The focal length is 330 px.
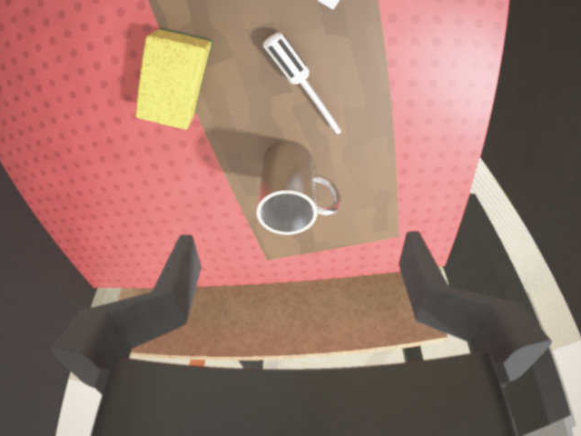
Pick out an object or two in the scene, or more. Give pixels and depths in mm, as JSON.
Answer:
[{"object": "screwdriver", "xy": [295, 70], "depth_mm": 322}, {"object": "sponge", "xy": [172, 77], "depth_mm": 309}, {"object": "mug", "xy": [295, 178], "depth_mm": 358}]

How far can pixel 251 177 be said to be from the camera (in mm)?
454

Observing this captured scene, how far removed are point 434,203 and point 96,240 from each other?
60.5 centimetres

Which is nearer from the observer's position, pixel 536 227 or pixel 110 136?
pixel 110 136

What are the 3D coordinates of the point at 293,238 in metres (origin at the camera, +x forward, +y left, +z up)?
(0.543, -0.005, -0.034)

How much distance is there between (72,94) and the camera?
1.141ft

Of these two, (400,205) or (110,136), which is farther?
(400,205)

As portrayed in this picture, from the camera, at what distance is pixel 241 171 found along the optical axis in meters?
0.446

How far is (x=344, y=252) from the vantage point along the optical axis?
1.875 feet

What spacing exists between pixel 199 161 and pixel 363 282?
492mm

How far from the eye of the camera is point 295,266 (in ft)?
1.962

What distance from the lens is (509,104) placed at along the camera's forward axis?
0.657 metres

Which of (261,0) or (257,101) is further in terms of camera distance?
(257,101)

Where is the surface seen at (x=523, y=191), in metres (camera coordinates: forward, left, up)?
(0.654, -0.564, 0.065)

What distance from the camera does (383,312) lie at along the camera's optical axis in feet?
2.250

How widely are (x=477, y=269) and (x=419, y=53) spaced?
1.320 metres

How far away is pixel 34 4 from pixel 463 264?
5.923 ft

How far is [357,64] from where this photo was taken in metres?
0.339
